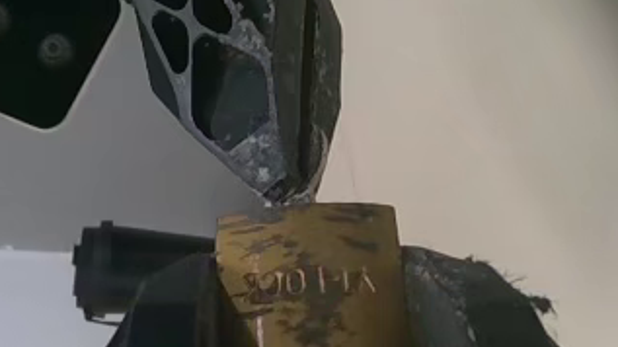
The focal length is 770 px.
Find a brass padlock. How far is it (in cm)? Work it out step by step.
Pixel: (310, 271)
Edges: (235, 306), (402, 298)
Apparent span = sqrt((402 - 235)**2 + (306 - 298)**2) = 167 px
Real span ~ 2.0 cm
Distance from the camera = focal length * real span / apparent span = 770 * 2.0 / 167 = 9.2 cm
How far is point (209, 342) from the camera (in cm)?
7.9
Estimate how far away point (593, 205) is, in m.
0.232
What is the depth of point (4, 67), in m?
0.182
